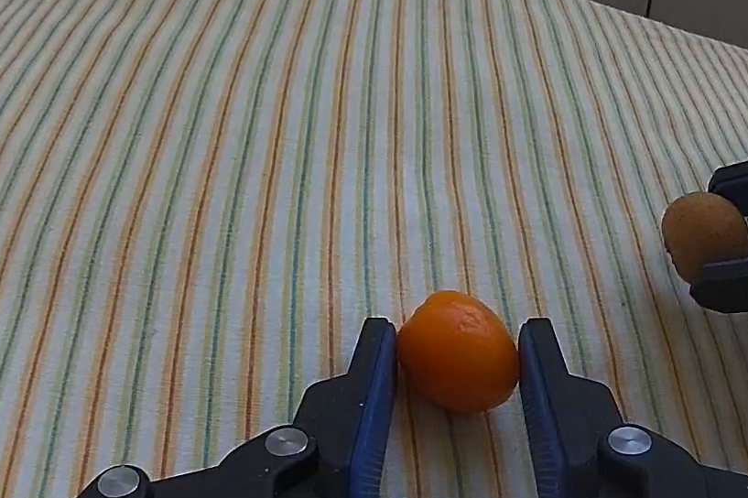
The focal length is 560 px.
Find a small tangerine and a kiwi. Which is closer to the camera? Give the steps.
Small tangerine: pixel (460, 361), depth ≈ 11.1 cm
Kiwi: pixel (705, 232), depth ≈ 13.9 cm
Depths: 11.1 < 13.9
Answer: small tangerine
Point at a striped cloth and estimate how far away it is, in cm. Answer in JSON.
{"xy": [150, 176], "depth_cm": 13.8}
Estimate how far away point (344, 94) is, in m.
0.177
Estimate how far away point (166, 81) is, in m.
0.161
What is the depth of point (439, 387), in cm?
11.3
